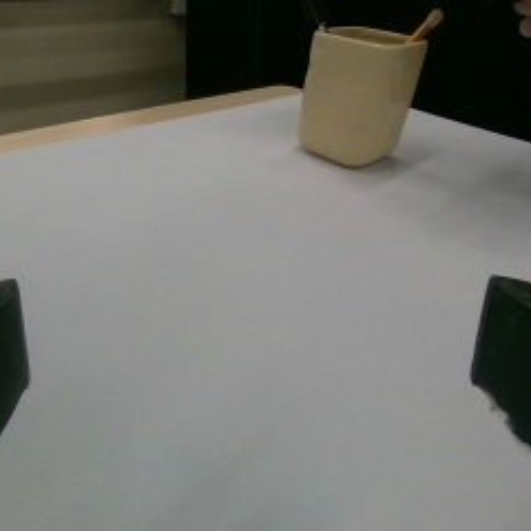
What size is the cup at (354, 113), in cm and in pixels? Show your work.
Physical size ~ 13.8 cm
Edges: (343, 165), (373, 29)
Apparent size = sqrt((373 - 343)**2 + (165 - 29)**2) = 139 px
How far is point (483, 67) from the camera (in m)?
0.855
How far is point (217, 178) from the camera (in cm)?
42.1
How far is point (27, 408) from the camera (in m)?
0.210
